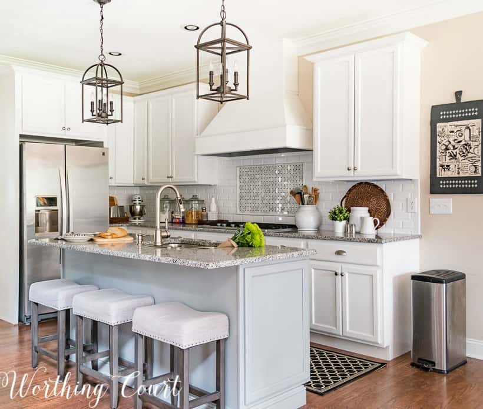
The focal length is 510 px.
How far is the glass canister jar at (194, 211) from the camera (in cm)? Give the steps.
Edges: (194, 194), (194, 224)
Physical span ≈ 35.0 cm
Span in the image = 224 - 194 = 30 px
Depth = focal length * physical span / span in the image = 510 * 35.0 / 30 = 595.0 cm
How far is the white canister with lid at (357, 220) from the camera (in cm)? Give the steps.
Edges: (359, 206), (359, 231)
Physical span ≈ 21.2 cm
Span in the image = 231 - 206 = 25 px
Depth = focal length * physical span / span in the image = 510 * 21.2 / 25 = 432.5 cm
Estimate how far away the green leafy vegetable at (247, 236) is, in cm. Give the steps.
Edges: (230, 238), (264, 238)
Physical span ≈ 20.8 cm
Span in the image = 264 - 230 = 34 px
Depth = focal length * physical span / span in the image = 510 * 20.8 / 34 = 312.0 cm
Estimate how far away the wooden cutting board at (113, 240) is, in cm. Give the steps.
Edges: (92, 240), (133, 239)
Physical span ≈ 27.3 cm
Span in the image = sqrt((133 - 92)^2 + (240 - 239)^2) = 41 px
Depth = focal length * physical span / span in the image = 510 * 27.3 / 41 = 339.6 cm
